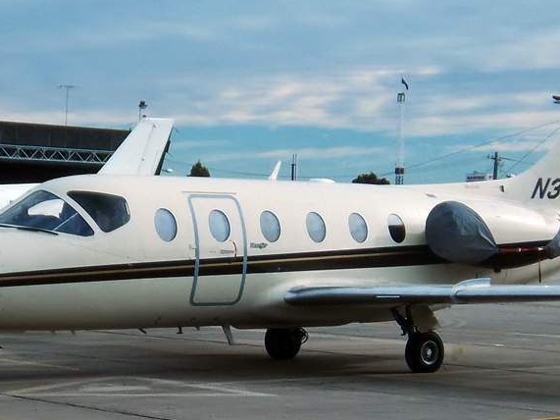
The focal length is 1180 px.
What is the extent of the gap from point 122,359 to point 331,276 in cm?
362

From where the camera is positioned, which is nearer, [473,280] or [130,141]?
[473,280]

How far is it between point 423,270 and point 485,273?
4.28 ft

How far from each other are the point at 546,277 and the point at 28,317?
9.10 m

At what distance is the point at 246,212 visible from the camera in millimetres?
16525

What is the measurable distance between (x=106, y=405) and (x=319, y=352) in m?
7.60

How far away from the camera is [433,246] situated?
17.9m

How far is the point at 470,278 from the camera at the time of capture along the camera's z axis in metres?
18.7

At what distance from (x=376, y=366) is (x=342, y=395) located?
3.83 meters

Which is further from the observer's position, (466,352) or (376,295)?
(466,352)

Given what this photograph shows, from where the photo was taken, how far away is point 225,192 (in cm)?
1660

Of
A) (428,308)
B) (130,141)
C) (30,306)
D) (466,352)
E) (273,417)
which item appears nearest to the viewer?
(273,417)

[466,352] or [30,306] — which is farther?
[466,352]

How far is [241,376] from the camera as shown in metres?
16.2

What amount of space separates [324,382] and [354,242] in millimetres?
2629

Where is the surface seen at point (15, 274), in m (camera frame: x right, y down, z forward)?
(-3.15, 0.77, 14.18)

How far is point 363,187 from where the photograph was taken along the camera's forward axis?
1860 cm

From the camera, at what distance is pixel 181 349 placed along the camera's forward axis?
20077 millimetres

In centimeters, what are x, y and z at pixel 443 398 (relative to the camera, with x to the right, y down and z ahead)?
(196, 225, 1390)

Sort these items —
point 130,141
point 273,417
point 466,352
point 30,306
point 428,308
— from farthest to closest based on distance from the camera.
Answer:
point 130,141
point 466,352
point 428,308
point 30,306
point 273,417

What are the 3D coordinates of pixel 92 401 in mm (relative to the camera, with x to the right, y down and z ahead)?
(-2093, 2145, 13196)

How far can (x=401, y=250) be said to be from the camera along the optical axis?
58.7 ft

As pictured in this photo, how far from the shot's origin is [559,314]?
3215 centimetres
